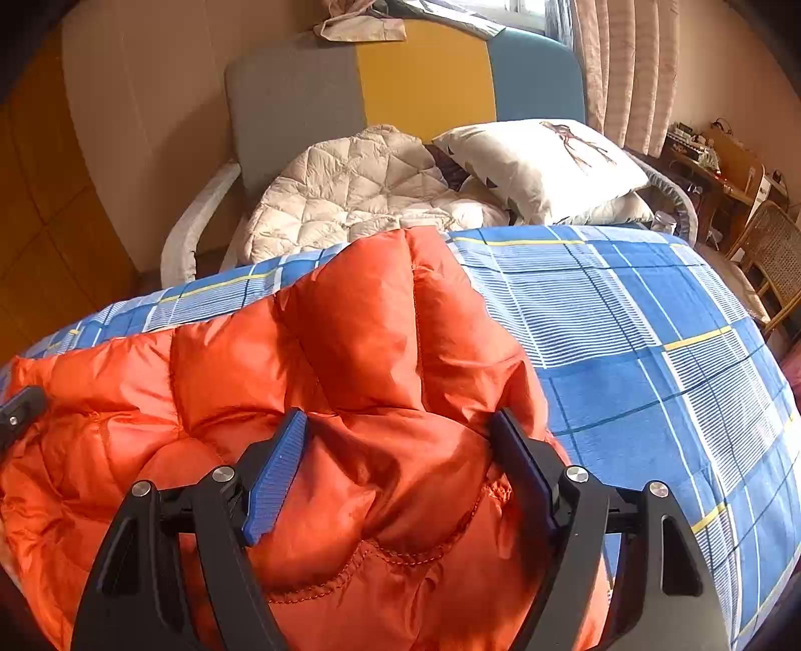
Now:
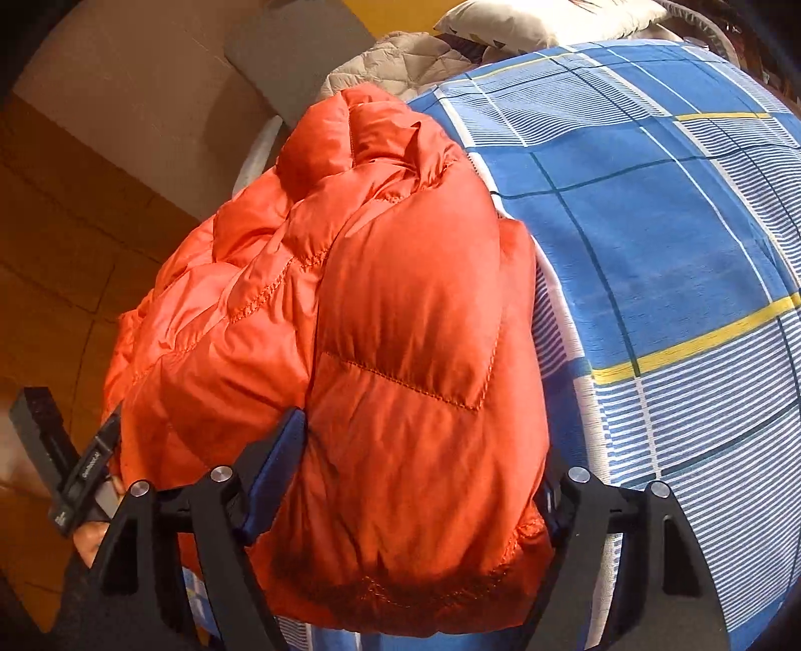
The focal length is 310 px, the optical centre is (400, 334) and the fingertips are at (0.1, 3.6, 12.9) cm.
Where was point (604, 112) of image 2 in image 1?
[610, 335]
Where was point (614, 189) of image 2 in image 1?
[615, 432]
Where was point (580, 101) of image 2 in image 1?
[592, 315]
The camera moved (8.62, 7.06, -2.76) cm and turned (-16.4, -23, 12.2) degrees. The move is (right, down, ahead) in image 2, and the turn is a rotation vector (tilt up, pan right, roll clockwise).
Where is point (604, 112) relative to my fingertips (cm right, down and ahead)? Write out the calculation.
In image 1: (610, 335)
Lens distortion: significant, but it mostly cancels in the depth
Without the rotation = (610, 335) rotated by (16.4, 23, -12.2) degrees = (895, 123)
Parallax in x = 895 - 604 = 291 px
Pixels from centre = 895 - 400 = 495 px
Depth = (focal length · move right - pixels from centre · move ahead) / parallax = (310 · 8.62 - 495 · (-2.76)) / 291 = (2672.2 - (-1366.2)) / 291 = 4038.4 / 291 = 13.9 cm
Right of the camera ≈ 14.5 cm
Down from the camera ≈ -15.8 cm
From the fingertips = (right, down, depth) - fingertips = (14.5, -15.8, 13.9) - (0.1, 3.6, 12.9) = (14.4, -19.4, 1.0) cm
Between the fingers? no
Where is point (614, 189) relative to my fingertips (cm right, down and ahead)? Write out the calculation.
In image 1: (615, 432)
Lens distortion: too large to triangulate
Estimated depth ≈ 12.9 cm
Right of the camera ≈ 12.1 cm
Down from the camera ≈ -8.2 cm
From the fingertips = (right, down, depth) - fingertips = (12.1, -8.2, 12.9) - (0.1, 3.6, 12.9) = (12.0, -11.8, 0.0) cm
Between the fingers? no
